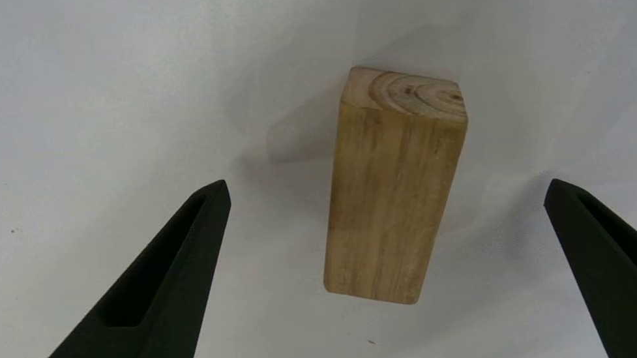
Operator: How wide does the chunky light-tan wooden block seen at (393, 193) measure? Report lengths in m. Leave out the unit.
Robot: 0.028
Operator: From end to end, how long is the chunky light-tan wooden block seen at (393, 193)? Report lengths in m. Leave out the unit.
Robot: 0.064
